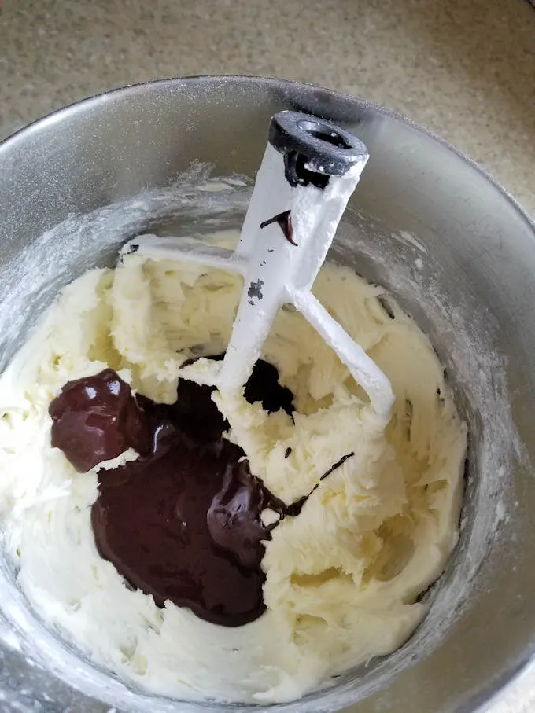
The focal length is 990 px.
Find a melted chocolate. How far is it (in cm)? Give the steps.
Position in the image: (175, 490)
Edge pixels: (101, 373), (255, 618)
Size in pixels = √((255 − 101)² + (618 − 373)²) = 289 px
Physical size ≈ 11.6 cm
Depth = focal length × physical size ÷ size in pixels = 990 × 11.6 ÷ 289 = 39.7 cm
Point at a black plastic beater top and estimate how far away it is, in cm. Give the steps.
Position in the image: (313, 148)
Edge pixels: (269, 130), (355, 163)
Size in pixels = √((355 − 269)² + (163 − 130)²) = 92 px
Physical size ≈ 2.8 cm
Depth = focal length × physical size ÷ size in pixels = 990 × 2.8 ÷ 92 = 30.1 cm
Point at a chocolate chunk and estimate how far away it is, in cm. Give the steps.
Position in the image: (97, 420)
Edge pixels: (52, 420), (147, 421)
Size in pixels = √((147 − 52)² + (421 − 420)²) = 95 px
Physical size ≈ 3.8 cm
Depth = focal length × physical size ÷ size in pixels = 990 × 3.8 ÷ 95 = 39.6 cm
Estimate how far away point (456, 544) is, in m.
0.357
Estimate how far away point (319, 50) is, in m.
0.413
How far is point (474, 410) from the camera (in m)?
0.362
